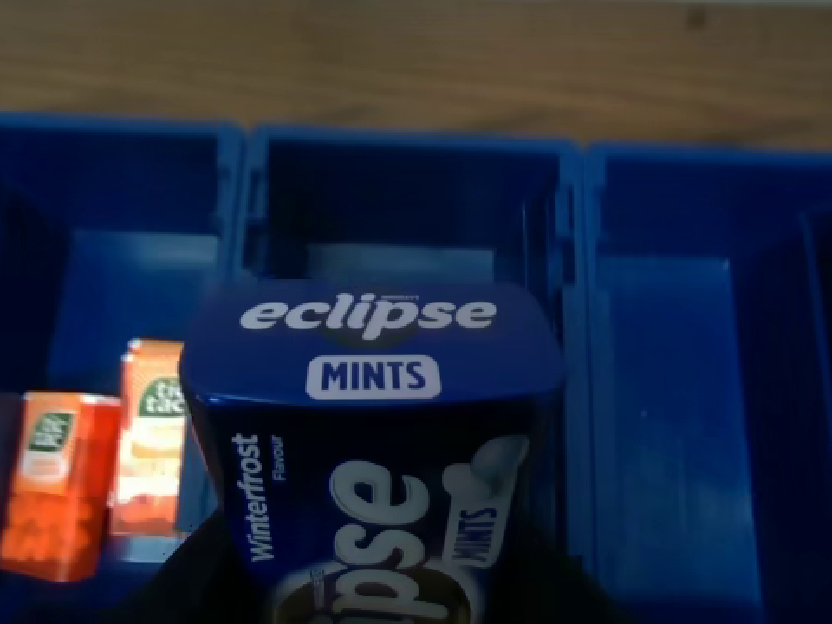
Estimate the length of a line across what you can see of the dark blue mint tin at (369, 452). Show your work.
Actual size: about 3.4 cm
Edge pixels: (205, 452), (538, 452)
Size in pixels = 538 - 205 = 333 px
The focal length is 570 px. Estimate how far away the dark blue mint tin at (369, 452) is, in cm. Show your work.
Distance from the camera = focal length * actual size / size in pixels = 570 * 3.4 / 333 = 5.8 cm
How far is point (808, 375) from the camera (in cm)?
19.4
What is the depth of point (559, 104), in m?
0.26
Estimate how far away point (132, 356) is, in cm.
20.1
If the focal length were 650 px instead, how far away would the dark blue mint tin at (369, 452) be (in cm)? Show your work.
Distance from the camera = focal length * actual size / size in pixels = 650 * 3.4 / 333 = 6.6 cm
